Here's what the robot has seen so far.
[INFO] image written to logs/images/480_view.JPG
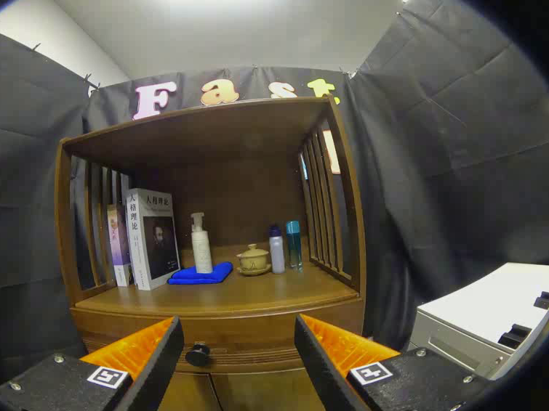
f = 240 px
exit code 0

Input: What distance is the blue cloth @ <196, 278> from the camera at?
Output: Around 0.520 meters
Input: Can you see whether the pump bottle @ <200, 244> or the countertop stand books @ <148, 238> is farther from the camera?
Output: The pump bottle
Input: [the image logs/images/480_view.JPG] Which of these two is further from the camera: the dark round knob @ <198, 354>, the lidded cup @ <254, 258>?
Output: The lidded cup
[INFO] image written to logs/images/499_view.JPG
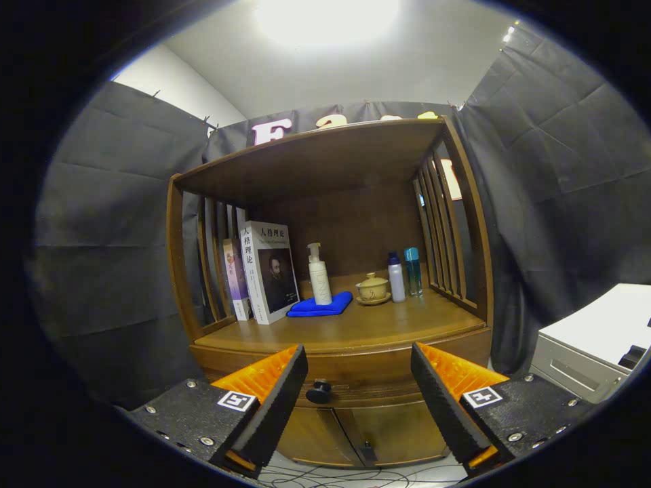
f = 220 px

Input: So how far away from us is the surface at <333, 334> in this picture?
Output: Around 0.366 meters
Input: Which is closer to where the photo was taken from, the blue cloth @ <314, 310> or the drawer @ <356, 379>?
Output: The drawer
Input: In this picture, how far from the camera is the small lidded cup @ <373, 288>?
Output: Around 0.507 meters
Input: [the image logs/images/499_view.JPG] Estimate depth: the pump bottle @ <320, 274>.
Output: Around 0.563 meters
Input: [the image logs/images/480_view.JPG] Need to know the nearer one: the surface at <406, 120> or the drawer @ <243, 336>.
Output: The drawer @ <243, 336>
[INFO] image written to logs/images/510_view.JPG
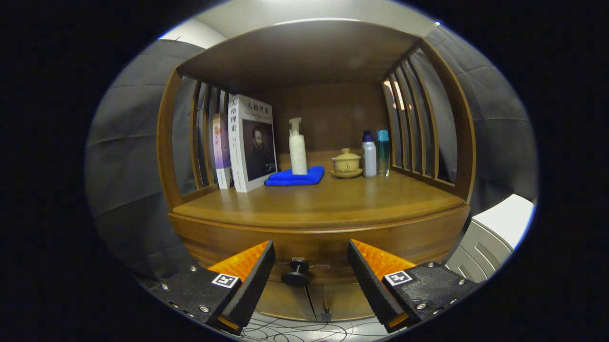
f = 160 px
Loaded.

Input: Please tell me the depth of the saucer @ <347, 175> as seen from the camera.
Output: Around 0.392 meters
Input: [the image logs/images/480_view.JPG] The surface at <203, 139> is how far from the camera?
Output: Around 0.511 meters
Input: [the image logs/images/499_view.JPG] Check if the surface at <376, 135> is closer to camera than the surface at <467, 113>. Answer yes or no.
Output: Yes
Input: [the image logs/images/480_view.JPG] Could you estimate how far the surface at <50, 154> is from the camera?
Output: Around 0.757 meters
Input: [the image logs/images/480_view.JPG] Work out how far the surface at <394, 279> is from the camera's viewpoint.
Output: Around 1.130 meters
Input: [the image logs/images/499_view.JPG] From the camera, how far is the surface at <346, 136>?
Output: Around 0.353 meters
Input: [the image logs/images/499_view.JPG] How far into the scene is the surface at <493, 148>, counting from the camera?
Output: Around 0.897 meters
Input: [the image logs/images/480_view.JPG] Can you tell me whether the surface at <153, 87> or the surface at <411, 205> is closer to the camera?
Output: The surface at <411, 205>
